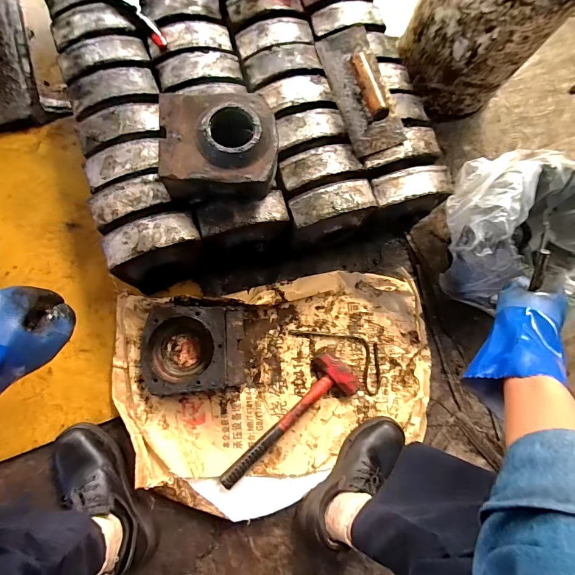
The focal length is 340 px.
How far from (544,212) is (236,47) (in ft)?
2.456

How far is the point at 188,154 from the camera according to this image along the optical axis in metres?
0.535

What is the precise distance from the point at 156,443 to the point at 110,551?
164 millimetres

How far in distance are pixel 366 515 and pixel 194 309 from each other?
45.0cm

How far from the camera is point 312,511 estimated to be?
62.1cm

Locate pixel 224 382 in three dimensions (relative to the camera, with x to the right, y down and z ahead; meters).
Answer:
(-0.118, 0.178, 0.637)

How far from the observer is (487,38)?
25.91 inches

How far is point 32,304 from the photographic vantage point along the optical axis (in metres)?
0.324

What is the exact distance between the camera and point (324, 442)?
0.699 meters

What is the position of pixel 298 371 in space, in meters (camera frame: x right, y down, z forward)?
(0.023, 0.179, 0.720)

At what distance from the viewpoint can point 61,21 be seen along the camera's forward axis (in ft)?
2.035

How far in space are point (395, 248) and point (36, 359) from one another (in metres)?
0.709

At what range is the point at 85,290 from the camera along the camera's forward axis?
725 millimetres

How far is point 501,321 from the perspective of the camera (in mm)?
451

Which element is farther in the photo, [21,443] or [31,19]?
[31,19]

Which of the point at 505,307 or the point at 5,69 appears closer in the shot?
the point at 505,307

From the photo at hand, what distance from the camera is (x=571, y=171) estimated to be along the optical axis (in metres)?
0.682

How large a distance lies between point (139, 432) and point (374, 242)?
636 millimetres

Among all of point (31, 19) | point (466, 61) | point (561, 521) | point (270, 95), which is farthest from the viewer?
point (31, 19)

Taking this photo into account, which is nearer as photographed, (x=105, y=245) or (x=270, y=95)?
(x=105, y=245)

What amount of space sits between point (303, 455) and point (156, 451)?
284 millimetres

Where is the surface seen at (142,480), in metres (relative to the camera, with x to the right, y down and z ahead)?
(-0.255, 0.340, 0.599)

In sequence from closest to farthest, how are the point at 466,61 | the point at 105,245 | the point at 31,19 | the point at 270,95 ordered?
the point at 105,245 < the point at 270,95 < the point at 466,61 < the point at 31,19
